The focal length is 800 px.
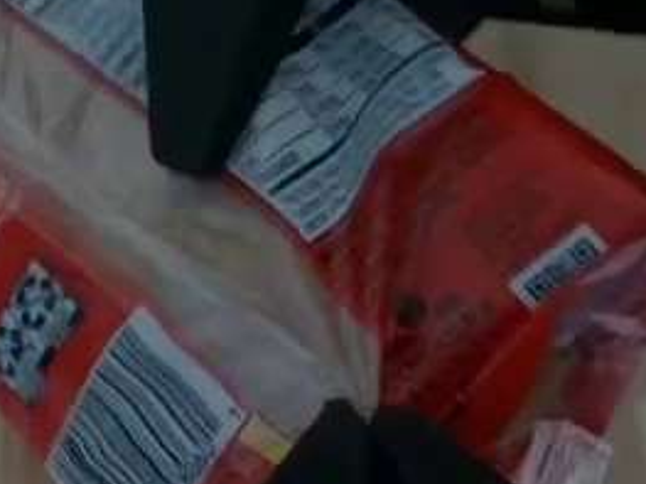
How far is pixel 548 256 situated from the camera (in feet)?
0.342

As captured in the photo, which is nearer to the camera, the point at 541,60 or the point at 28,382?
the point at 28,382

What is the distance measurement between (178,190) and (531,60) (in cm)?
13.6

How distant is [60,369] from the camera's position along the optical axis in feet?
0.386

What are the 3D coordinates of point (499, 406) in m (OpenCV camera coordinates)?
(0.023, 0.022, 0.104)

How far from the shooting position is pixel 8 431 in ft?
0.511

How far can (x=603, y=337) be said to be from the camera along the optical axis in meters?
0.108

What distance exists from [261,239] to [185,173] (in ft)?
0.046

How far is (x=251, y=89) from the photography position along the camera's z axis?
0.361 feet

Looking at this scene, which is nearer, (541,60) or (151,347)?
(151,347)

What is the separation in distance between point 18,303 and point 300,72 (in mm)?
56

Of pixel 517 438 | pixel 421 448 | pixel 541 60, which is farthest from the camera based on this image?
pixel 541 60

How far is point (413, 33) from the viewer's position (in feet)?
0.373

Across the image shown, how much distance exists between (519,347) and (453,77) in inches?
1.49

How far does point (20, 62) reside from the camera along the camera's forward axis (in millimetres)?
125

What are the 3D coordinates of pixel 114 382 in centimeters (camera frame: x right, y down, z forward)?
(-3.0, 2.0, 11.4)

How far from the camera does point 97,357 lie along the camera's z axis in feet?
0.378

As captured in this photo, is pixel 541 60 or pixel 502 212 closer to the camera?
pixel 502 212

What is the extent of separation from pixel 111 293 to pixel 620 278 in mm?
71

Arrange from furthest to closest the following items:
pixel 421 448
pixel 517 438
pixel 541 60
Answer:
pixel 541 60, pixel 517 438, pixel 421 448

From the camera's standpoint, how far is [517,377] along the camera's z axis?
104 millimetres

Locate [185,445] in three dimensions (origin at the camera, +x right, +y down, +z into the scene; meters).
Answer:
(-0.019, 0.028, 0.108)

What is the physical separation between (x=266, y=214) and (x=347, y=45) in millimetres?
26
